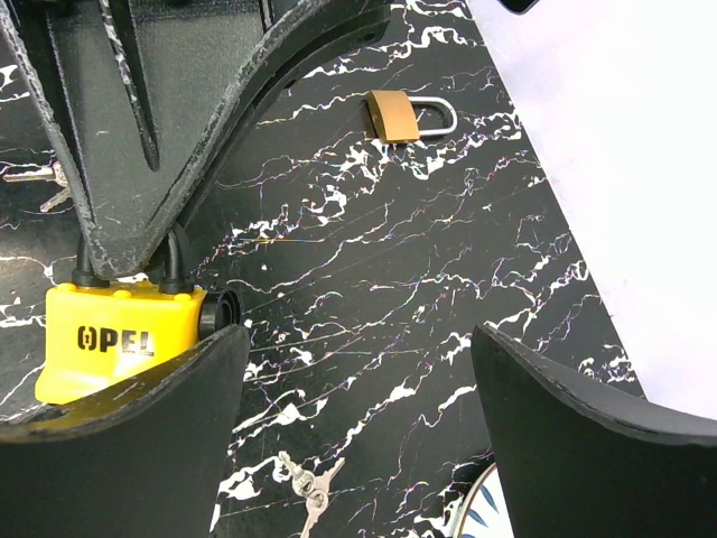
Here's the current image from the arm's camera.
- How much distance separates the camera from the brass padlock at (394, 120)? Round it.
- 45 cm
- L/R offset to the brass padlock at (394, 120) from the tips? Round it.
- right: 4 cm
